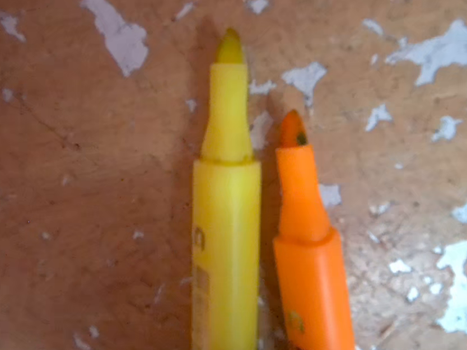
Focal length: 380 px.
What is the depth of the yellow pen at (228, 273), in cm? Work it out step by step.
True size: about 1.4 cm
Endpoints: (193, 273), (258, 274)
Apparent size = sqrt((258 - 193)^2 + (274 - 273)^2) = 65 px
Distance from the camera = focal length * true size / apparent size = 380 * 1.4 / 65 = 8.2 cm
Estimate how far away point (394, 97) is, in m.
0.089
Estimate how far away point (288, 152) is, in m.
0.082
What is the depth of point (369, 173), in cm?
9.1
